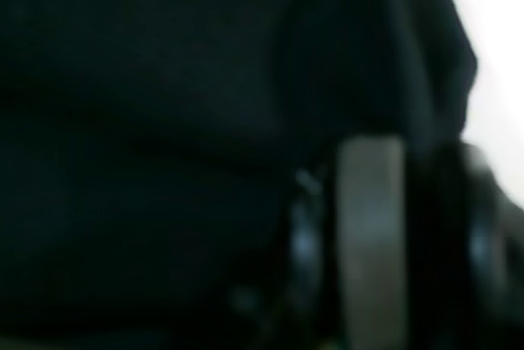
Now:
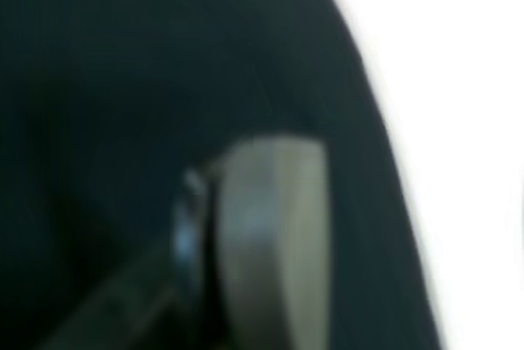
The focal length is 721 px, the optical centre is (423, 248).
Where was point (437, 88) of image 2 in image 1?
out of view
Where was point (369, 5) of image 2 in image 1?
out of view
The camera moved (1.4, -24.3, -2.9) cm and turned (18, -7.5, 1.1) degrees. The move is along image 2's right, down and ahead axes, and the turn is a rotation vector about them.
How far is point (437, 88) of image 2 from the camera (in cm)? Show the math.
Same point in image 1: out of view, so can't triangulate
Estimated depth ≈ 20.3 cm
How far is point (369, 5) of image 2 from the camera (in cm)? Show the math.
Same point in image 1: out of view, so can't triangulate
Estimated depth ≈ 20.1 cm
